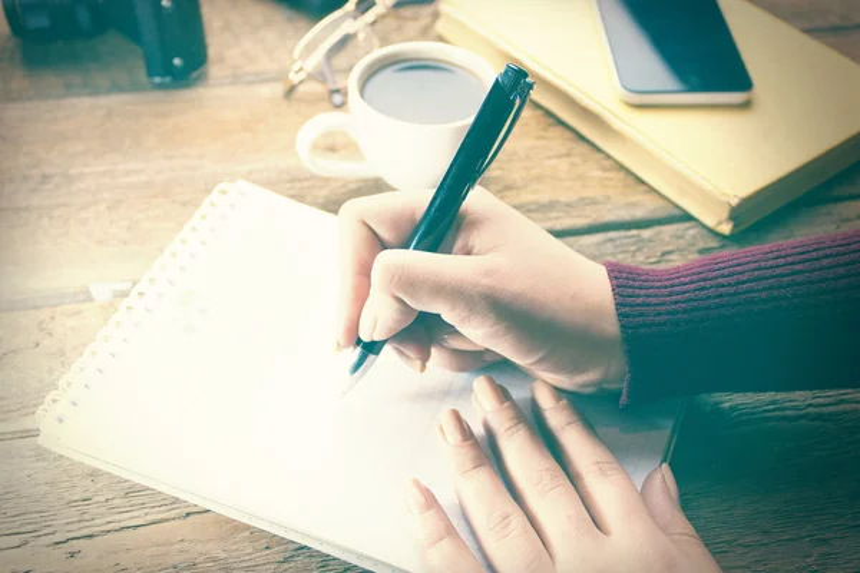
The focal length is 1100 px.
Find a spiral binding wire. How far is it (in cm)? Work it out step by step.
Location: (142, 301)
Edge pixels: (42, 424), (237, 186)
Apparent size = √((237 − 42)² + (424 − 186)²) = 308 px
True size ≈ 13.8 cm
Depth = focal length × true size ÷ apparent size = 1100 × 13.8 ÷ 308 = 49.3 cm
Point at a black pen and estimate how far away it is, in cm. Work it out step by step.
Location: (460, 181)
Edge pixels: (343, 393), (521, 69)
Apparent size = √((521 − 343)² + (393 − 69)²) = 370 px
True size ≈ 14.9 cm
Depth = focal length × true size ÷ apparent size = 1100 × 14.9 ÷ 370 = 44.3 cm
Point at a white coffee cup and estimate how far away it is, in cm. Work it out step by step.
Location: (390, 133)
Edge pixels: (317, 174), (489, 65)
Apparent size = √((489 − 317)² + (174 − 65)²) = 204 px
True size ≈ 9.8 cm
Depth = focal length × true size ÷ apparent size = 1100 × 9.8 ÷ 204 = 52.8 cm
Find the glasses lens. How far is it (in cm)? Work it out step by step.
Location: (336, 47)
Edge pixels: (307, 70), (366, 26)
Apparent size = √((366 − 307)² + (70 − 26)²) = 74 px
True size ≈ 4.2 cm
Depth = focal length × true size ÷ apparent size = 1100 × 4.2 ÷ 74 = 62.4 cm
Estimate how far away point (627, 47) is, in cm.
57.4
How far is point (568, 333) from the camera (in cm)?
46.1
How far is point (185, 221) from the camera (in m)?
0.537
